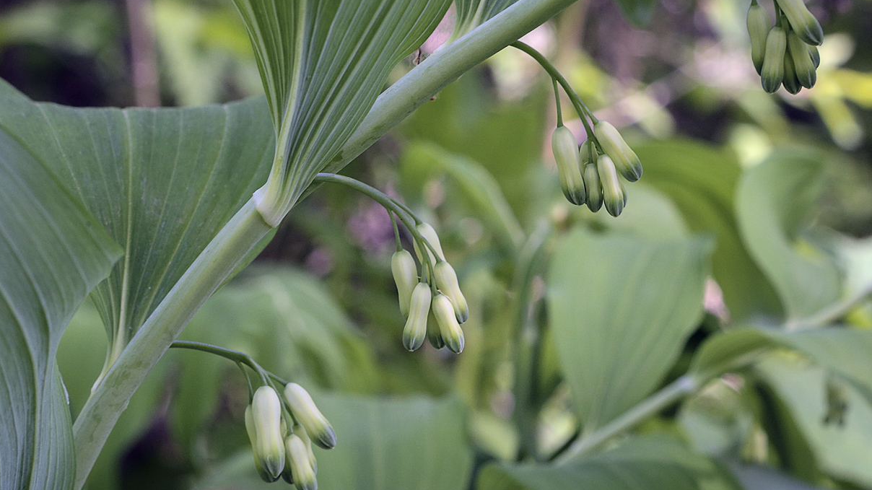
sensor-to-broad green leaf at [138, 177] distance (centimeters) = 18.4
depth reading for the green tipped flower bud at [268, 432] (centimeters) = 16.3
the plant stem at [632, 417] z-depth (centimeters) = 29.2
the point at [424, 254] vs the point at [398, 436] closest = point at [424, 254]
